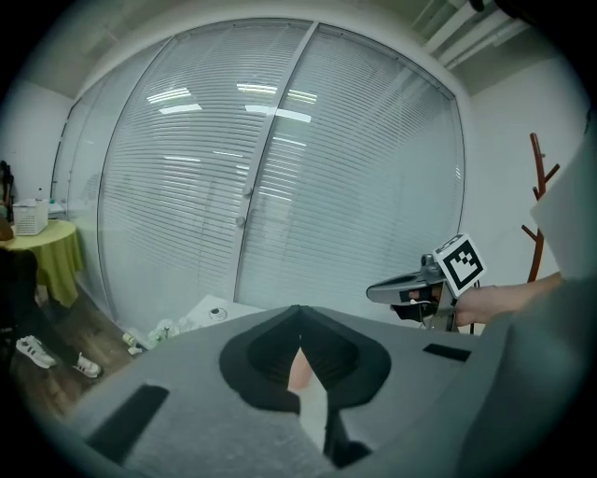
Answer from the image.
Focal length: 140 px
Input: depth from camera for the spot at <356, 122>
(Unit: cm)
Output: The range from the camera to the spot at <356, 122> is 46.5 centimetres.
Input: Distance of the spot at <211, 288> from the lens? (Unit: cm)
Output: The distance from the camera to the spot at <211, 288> is 52.3 centimetres.
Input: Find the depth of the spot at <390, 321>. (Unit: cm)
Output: The camera sees the spot at <390, 321> at a depth of 62.0 centimetres.
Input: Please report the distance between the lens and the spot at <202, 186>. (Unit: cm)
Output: The spot at <202, 186> sits 46.0 centimetres from the camera.
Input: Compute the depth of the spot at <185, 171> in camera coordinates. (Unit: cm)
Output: The camera sees the spot at <185, 171> at a depth of 44.4 centimetres.
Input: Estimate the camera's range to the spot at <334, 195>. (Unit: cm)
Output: From the lens, the spot at <334, 195> is about 50.8 centimetres away.
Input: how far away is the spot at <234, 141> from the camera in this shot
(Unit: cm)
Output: The spot at <234, 141> appears at a camera distance of 44.1 centimetres.
